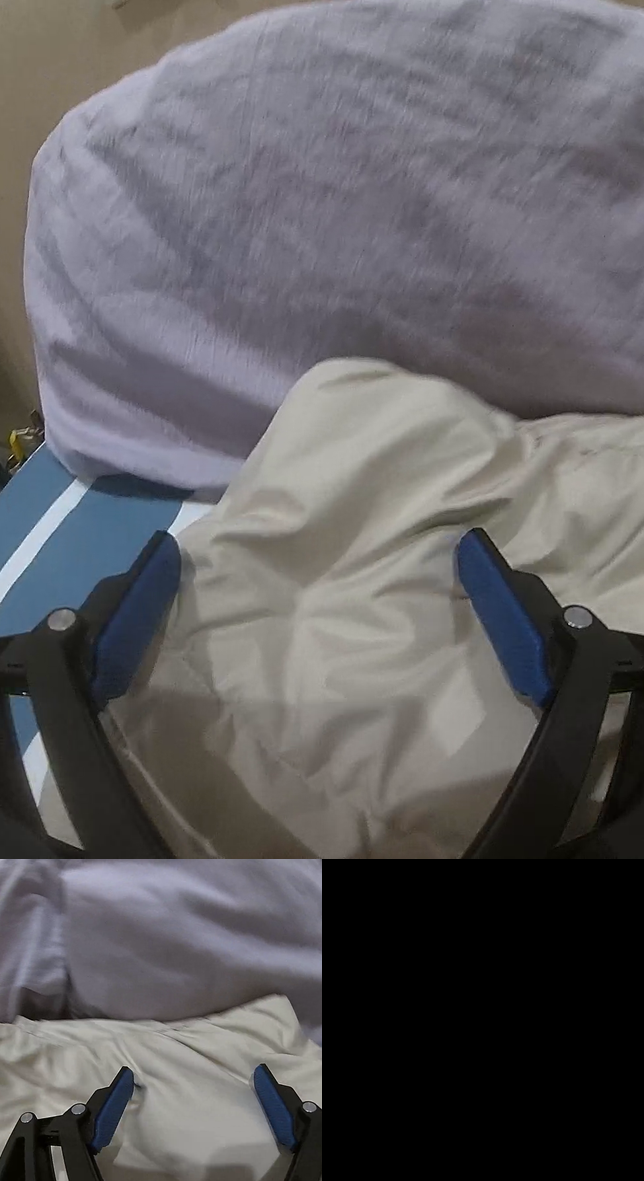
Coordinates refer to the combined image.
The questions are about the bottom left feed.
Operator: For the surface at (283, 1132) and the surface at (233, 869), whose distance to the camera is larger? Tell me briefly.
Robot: That would be the surface at (233, 869).
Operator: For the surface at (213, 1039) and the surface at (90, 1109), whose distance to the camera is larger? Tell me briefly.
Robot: That would be the surface at (213, 1039).
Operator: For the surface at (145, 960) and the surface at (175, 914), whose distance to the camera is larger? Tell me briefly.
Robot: That would be the surface at (145, 960).
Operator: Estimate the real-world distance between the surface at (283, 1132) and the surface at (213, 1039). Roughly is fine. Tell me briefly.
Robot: About 8cm, straight-line.
